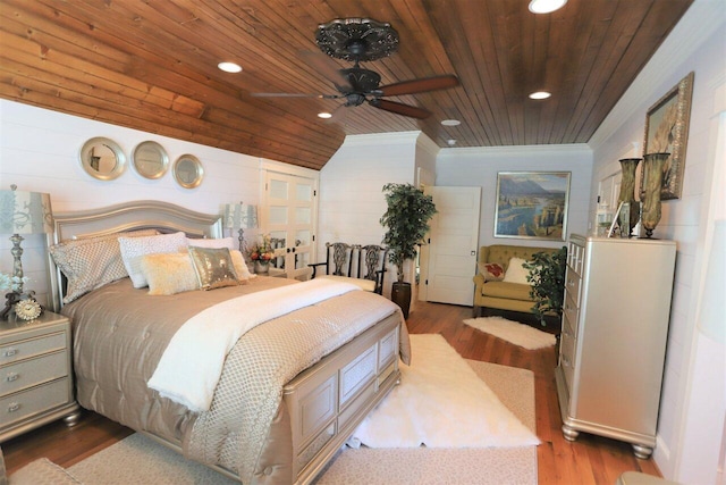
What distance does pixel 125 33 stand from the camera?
91.9 inches

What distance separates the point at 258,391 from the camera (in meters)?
1.64

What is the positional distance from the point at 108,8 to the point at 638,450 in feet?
13.7

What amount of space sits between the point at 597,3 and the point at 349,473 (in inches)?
113

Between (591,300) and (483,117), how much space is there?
8.18 feet

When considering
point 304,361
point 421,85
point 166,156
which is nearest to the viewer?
point 304,361

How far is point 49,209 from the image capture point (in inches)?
94.8

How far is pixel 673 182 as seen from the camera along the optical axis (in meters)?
2.23

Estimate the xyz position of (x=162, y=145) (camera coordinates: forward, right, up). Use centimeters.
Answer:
(340, -190, 91)

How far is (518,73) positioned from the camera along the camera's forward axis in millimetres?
2791

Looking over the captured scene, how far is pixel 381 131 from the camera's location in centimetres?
491

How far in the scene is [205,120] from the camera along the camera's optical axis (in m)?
3.54

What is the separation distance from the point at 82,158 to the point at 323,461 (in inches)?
111

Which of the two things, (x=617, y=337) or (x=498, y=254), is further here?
(x=498, y=254)

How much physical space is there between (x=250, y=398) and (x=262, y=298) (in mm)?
778

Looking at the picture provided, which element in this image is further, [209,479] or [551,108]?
[551,108]

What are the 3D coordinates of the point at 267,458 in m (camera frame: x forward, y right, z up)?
(1.58, -0.42, -0.95)

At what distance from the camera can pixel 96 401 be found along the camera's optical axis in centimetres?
231

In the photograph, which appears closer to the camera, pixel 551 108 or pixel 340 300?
pixel 340 300

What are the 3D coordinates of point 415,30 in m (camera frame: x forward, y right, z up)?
(2.20, 0.32, 1.30)

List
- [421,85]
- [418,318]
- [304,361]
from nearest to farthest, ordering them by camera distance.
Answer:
[304,361] → [421,85] → [418,318]

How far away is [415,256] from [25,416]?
3.94 metres

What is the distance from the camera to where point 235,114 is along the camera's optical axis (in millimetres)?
3668
